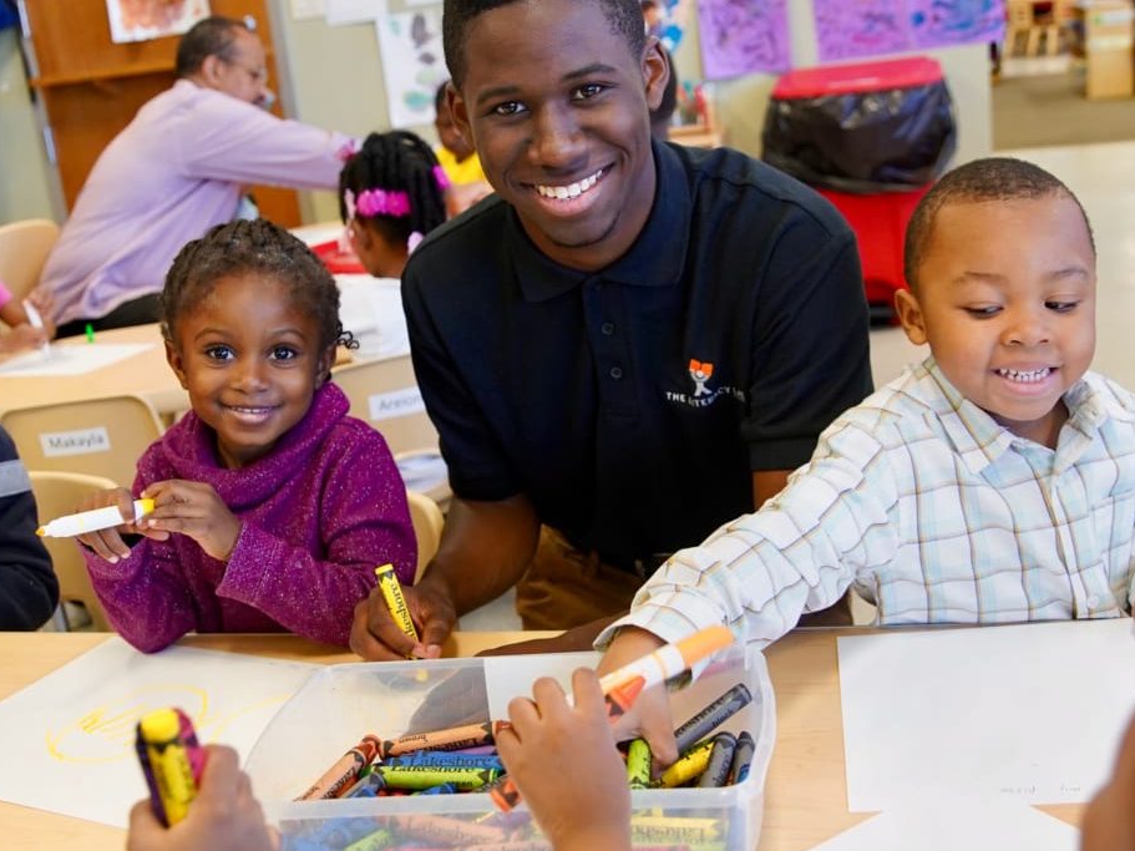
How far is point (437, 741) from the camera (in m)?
1.177
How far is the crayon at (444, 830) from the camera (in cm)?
99.9
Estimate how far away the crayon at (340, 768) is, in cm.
113.2
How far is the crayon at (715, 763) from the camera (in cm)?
107.0
